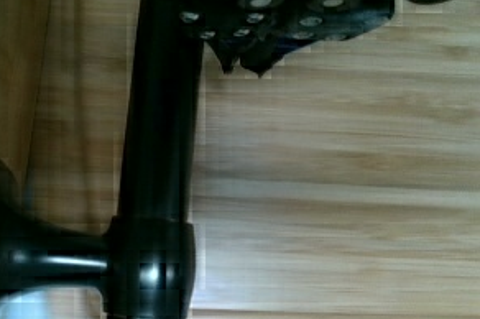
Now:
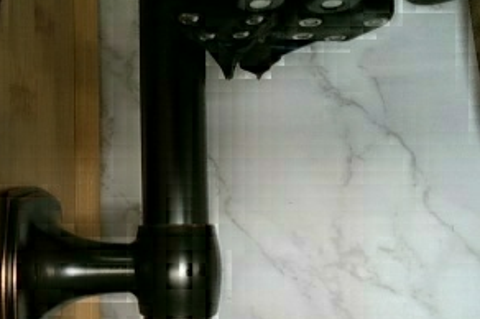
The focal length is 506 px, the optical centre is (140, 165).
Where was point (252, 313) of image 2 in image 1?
out of view
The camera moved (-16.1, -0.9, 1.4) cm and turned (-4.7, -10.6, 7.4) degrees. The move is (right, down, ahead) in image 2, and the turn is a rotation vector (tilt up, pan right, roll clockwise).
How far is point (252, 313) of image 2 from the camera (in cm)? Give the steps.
Same point in image 1: out of view, so can't triangulate
Depth ≈ 21.1 cm
